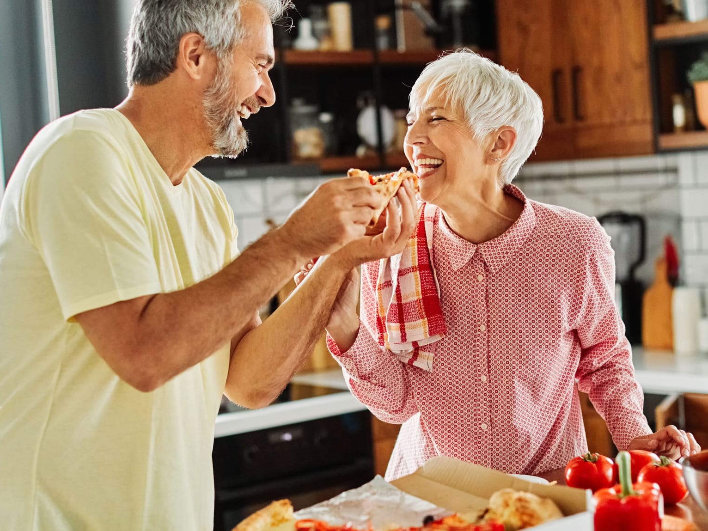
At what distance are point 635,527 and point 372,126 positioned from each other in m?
2.67

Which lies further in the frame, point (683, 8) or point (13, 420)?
point (683, 8)

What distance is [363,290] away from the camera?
7.03 ft

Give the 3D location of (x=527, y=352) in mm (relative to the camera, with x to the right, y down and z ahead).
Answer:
(352, 177, 1938)

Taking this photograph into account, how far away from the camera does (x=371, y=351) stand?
6.29 feet

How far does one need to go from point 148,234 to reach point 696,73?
97.5 inches

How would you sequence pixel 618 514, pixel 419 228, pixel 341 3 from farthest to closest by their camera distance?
pixel 341 3 > pixel 419 228 > pixel 618 514

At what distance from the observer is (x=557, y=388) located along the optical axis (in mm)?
1961

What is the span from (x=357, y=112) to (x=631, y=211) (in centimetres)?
120

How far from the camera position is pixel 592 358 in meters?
2.01

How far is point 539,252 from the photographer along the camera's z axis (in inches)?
78.1

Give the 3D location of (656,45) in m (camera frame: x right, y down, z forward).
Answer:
(1.08, -0.79, 3.42)

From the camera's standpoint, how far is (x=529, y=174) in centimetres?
431

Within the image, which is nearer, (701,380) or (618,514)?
(618,514)

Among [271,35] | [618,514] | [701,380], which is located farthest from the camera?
[701,380]

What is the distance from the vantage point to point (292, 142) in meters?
3.64

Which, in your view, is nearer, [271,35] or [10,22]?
[271,35]

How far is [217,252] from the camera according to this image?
167 cm

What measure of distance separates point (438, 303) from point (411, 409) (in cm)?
24

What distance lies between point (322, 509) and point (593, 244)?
0.93 meters

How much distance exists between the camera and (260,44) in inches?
63.9

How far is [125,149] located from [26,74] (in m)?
1.96

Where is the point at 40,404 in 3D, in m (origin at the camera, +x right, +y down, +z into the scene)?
(-0.46, 0.20, 1.38)
